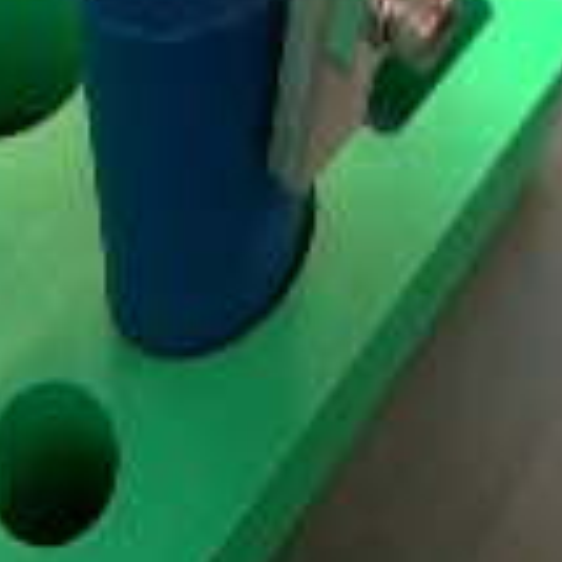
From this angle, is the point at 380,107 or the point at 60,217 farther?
the point at 380,107

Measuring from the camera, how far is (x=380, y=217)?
0.633 feet

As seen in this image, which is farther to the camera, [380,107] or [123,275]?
[380,107]

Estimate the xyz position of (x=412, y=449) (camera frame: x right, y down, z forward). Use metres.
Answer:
(0.034, 0.033, 0.224)

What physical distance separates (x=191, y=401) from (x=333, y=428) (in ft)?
0.127

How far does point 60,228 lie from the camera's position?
0.595 feet

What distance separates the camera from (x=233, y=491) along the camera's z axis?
16.0cm

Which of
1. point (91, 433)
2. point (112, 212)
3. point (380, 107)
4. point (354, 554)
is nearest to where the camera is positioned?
point (112, 212)

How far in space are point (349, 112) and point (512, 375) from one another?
0.122 meters

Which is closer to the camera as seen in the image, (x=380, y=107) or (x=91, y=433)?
(x=91, y=433)

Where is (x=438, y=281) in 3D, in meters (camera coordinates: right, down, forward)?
(0.039, 0.000, 0.216)

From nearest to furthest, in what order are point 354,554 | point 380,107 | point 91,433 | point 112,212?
1. point 112,212
2. point 91,433
3. point 354,554
4. point 380,107

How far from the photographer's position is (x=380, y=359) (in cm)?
20.2

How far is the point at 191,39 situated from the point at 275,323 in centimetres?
7.3

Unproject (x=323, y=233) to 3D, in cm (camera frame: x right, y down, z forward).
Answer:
(0.9, -0.8, 18.9)

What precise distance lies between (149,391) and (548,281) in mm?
136

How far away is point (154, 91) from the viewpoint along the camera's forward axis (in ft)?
0.390

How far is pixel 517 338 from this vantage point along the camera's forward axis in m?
0.243

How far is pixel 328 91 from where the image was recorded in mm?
124

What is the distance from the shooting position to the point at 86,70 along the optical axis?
12.6 centimetres

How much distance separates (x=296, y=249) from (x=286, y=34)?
0.061 m

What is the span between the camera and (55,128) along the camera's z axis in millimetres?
194

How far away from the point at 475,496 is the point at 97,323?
106 mm
